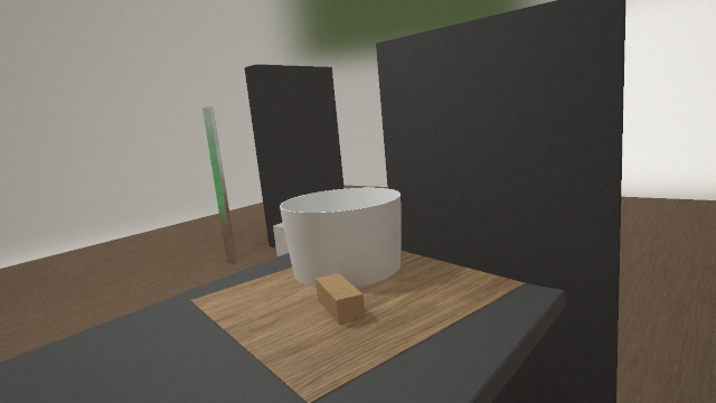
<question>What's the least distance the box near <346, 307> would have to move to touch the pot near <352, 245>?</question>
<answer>1.9 centimeters</answer>
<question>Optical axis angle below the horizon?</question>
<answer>11 deg</answer>
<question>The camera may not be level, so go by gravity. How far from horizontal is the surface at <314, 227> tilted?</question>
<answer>87 deg</answer>
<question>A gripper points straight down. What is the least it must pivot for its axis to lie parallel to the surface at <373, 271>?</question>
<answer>5 deg</answer>
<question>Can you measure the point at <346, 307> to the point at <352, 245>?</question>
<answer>12.2 centimeters</answer>
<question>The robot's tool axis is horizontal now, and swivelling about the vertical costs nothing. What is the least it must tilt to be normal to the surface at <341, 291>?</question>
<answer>90 deg</answer>
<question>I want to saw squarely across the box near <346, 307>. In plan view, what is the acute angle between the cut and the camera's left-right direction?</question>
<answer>21 deg</answer>
